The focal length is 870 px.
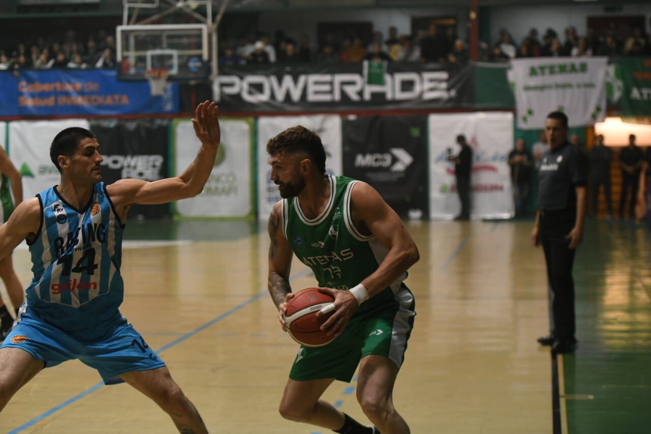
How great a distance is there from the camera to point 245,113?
2236cm

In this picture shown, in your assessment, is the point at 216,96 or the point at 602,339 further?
the point at 216,96

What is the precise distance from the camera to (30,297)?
4367 mm

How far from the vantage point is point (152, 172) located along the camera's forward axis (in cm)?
2236

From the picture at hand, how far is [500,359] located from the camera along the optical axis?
7148mm

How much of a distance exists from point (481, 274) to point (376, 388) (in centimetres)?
819

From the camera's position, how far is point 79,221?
14.2 feet

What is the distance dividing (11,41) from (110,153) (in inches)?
322

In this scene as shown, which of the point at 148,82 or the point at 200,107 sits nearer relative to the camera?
the point at 200,107

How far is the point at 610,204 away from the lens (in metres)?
20.8

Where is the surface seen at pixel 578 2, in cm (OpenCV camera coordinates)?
(767, -650, 2647)

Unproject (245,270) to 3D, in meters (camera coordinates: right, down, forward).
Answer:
(-1.16, 0.78, 12.64)

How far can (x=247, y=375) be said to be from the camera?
675 centimetres

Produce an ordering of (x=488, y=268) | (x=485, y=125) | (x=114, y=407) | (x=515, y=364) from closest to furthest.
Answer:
1. (x=114, y=407)
2. (x=515, y=364)
3. (x=488, y=268)
4. (x=485, y=125)

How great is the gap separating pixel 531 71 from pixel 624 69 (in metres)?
2.22

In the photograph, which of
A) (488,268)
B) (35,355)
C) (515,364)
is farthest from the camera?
(488,268)

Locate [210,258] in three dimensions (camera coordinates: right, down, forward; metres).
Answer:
(-1.87, 0.68, 14.14)

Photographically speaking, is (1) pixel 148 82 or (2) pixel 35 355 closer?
(2) pixel 35 355

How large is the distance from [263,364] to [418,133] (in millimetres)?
15073

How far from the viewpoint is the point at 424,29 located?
90.0 ft

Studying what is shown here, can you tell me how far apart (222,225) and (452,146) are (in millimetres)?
5897

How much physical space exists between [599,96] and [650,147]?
1684 mm

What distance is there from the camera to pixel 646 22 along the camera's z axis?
26406mm
